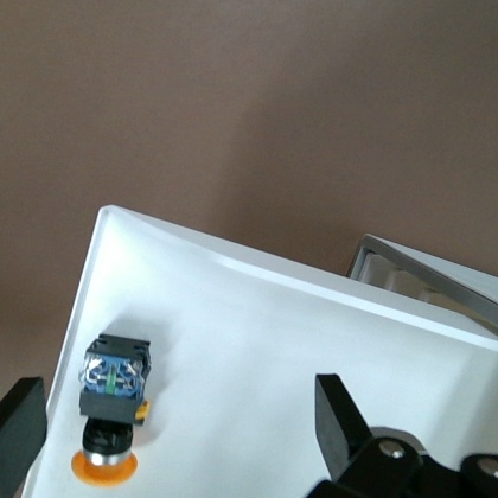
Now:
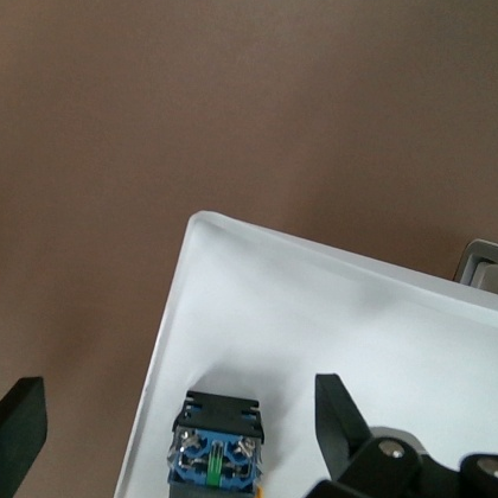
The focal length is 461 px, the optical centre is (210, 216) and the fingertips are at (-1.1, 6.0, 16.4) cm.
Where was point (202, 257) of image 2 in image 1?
[111, 242]
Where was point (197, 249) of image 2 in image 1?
[107, 235]
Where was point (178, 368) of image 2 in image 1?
[93, 317]
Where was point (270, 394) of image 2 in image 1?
[159, 337]
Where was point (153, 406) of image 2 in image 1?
[76, 345]
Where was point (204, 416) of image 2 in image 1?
[107, 348]
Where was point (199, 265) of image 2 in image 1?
[109, 248]
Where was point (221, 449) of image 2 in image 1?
[115, 368]
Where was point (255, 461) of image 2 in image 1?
[138, 377]
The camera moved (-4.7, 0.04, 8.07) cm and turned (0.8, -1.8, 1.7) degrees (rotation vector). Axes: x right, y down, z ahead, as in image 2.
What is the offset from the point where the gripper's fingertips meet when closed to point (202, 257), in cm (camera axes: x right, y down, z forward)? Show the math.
Match in image 1: (111, 242)
Lens distortion: small
Without the rotation = (111, 242) rotated by (-0.8, 1.8, -1.7) degrees = (127, 251)
Shift in x = 127 − 202 = -75 px
Pixels from centre = 127 − 210 = -83 px
Depth = (focal length × move right − pixels from centre × move ahead) ÷ shift = (461 × (-4.7) − (-83) × 8.07) ÷ (-75) = (-2166.7 − (-669.81)) ÷ (-75) = -1496.89 ÷ (-75) = 20.0 cm
Right of the camera = (x − centre x) × depth ÷ focal length = (202 − 210) × 20.0 ÷ 461 = -0.3 cm
Down from the camera = (y − centre y) × depth ÷ focal length = (257 − 216) × 20.0 ÷ 461 = 1.8 cm
From the fingertips = (right, down, depth) − fingertips = (-0.3, 1.8, 20.0) − (-1.1, 6.0, 16.4) = (0.8, -4.2, 3.6) cm
Would closing now pinch that exact spot? no
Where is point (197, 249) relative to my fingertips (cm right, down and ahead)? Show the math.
Match in image 1: (107, 235)
Lens distortion: small
Without the rotation = (107, 235) rotated by (-0.8, 1.8, -1.7) degrees = (123, 244)
Shift in x = 123 − 197 = -74 px
Pixels from centre = 123 − 210 = -87 px
Depth = (focal length × move right − pixels from centre × move ahead) ÷ shift = (461 × (-4.7) − (-87) × 8.07) ÷ (-74) = (-2166.7 − (-702.09)) ÷ (-74) = -1464.61 ÷ (-74) = 19.8 cm
Right of the camera = (x − centre x) × depth ÷ focal length = (197 − 210) × 19.8 ÷ 461 = -0.6 cm
Down from the camera = (y − centre y) × depth ÷ focal length = (249 − 216) × 19.8 ÷ 461 = 1.4 cm
From the fingertips = (right, down, depth) − fingertips = (-0.6, 1.4, 19.8) − (-1.1, 6.0, 16.4) = (0.5, -4.6, 3.4) cm
Would closing now pinch that exact spot? no
